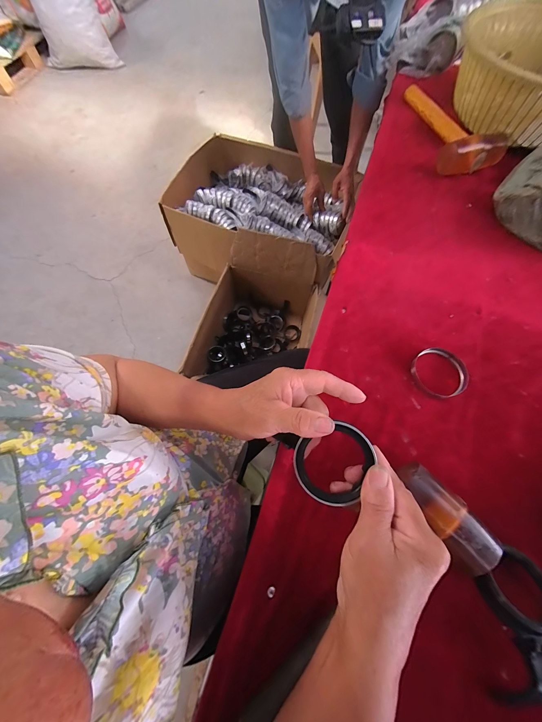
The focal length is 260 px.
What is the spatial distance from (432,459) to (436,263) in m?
0.332

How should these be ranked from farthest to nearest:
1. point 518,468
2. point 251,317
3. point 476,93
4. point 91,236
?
point 91,236, point 251,317, point 476,93, point 518,468

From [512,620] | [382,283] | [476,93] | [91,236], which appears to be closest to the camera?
[512,620]

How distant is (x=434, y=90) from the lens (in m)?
0.690

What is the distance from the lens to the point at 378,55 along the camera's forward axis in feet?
2.487

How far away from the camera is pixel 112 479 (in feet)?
0.724

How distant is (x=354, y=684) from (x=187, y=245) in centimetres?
124.6

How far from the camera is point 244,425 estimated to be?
245mm

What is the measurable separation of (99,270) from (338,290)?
4.699 feet

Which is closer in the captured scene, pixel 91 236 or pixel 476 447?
pixel 476 447

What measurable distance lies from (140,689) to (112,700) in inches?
0.66

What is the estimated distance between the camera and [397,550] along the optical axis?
0.186 meters

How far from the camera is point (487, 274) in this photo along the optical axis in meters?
0.448

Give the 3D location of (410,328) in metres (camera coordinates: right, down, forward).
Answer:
(0.216, -0.050, 0.404)

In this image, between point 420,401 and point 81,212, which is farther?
point 81,212

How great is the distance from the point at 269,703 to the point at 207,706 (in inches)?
2.79

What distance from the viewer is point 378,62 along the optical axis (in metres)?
0.770

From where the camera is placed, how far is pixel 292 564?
29.1 centimetres

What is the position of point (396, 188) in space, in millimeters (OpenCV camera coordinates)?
(252, -347, 524)

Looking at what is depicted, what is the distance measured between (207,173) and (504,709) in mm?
1623

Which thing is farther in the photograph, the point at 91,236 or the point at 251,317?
the point at 91,236

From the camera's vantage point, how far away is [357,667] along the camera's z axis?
171mm

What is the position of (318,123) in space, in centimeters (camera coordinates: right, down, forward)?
(33.3, -166.3, 182.5)
